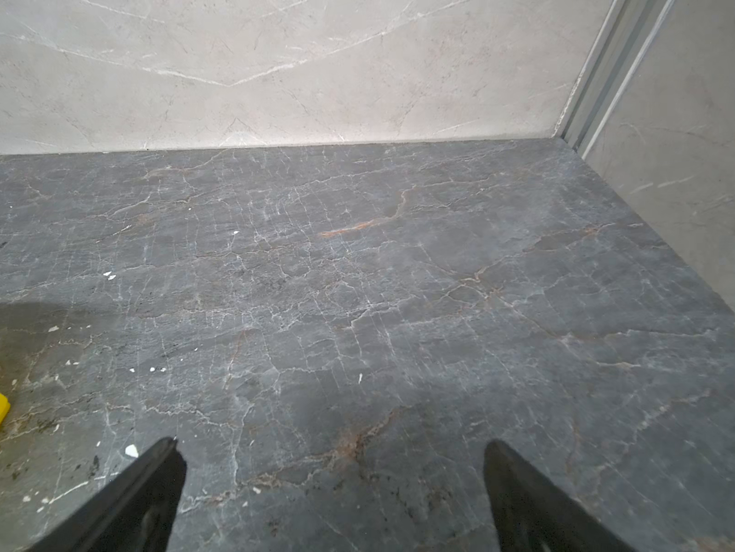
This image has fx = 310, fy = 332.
**Question:** Would you say the point at (31, 200) or the point at (477, 392) is farther from the camera?
**Answer:** The farther one is the point at (31, 200).

**Question:** Tell me if the point at (145, 204) is beyond 40 cm from the camera.
**Answer:** no

**Question:** Give me the depth of the point at (391, 462).
**Answer:** Looks like 16.6 cm.

**Question:** Tell me the distance from the viewpoint to the point at (572, 174).
**Answer:** Close to 35.9 cm.

**Question:** Between the point at (97, 21) and the point at (31, 200), how far is it?
**Answer:** Straight line: 20.3 cm.

**Question:** I'd like the distance from the camera to the point at (97, 21).
**Answer:** It's roughly 31.8 cm from the lens.

**Question:** how far between the point at (391, 462) and the point at (477, 392)
**Answer:** About 6.5 cm.

